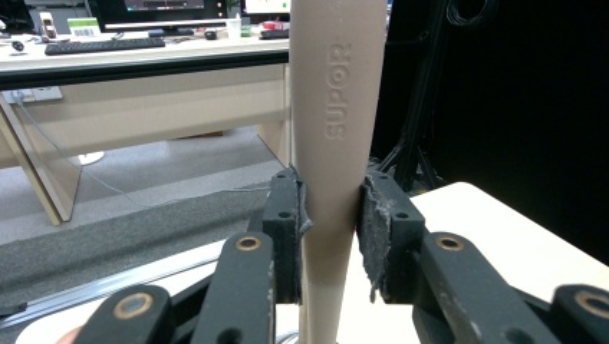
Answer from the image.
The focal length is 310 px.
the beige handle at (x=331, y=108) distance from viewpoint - 8.6 centimetres
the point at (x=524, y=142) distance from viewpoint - 108.6 centimetres
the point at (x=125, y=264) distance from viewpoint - 111.8 centimetres
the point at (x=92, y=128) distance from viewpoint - 116.2 centimetres
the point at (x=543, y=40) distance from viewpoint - 98.2 centimetres
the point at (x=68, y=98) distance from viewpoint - 107.4 centimetres
